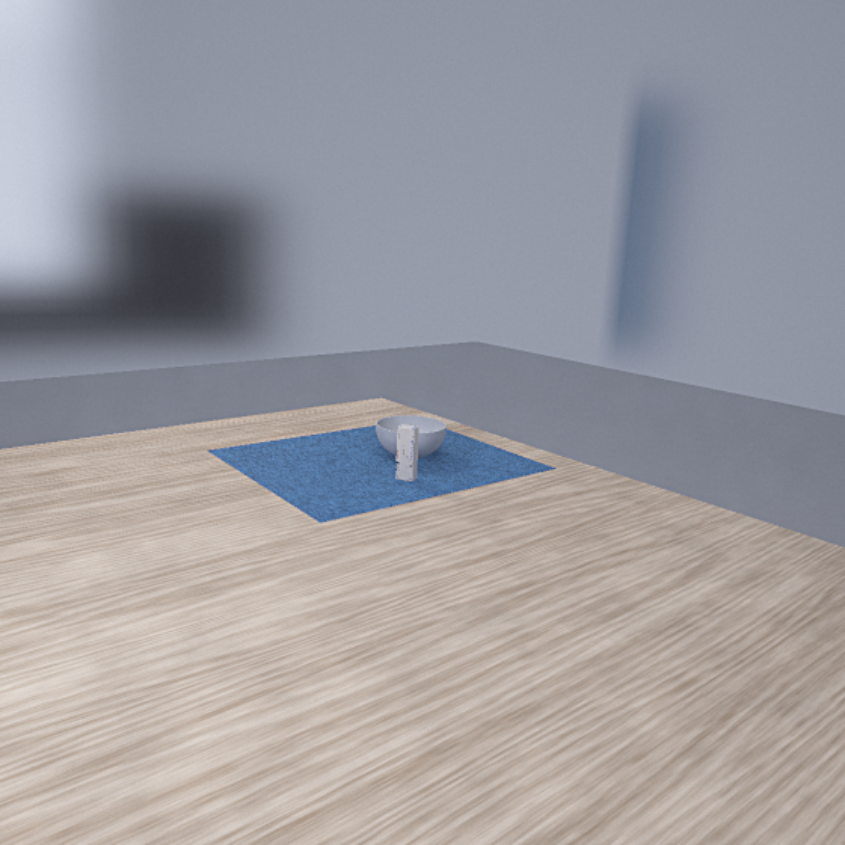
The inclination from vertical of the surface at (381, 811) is 90 degrees.
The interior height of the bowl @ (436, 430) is 3.7 centimeters.
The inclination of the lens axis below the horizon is 14 degrees.
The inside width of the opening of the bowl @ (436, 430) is 8.8 centimeters.
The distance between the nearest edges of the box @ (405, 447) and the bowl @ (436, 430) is 4.3 centimeters.
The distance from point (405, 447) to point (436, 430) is 13.7 centimeters.
